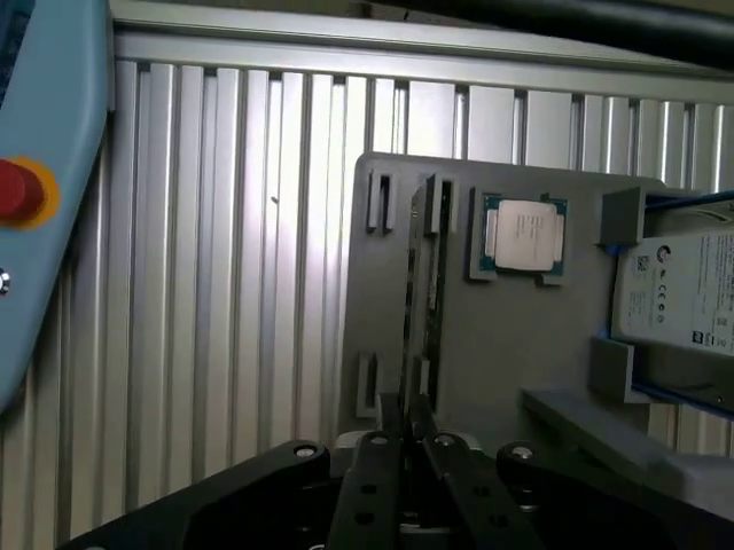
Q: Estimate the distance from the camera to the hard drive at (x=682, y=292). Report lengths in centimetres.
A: 23.2
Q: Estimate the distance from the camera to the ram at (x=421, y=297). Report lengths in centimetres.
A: 28.1
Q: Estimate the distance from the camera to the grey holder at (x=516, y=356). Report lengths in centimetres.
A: 28.8
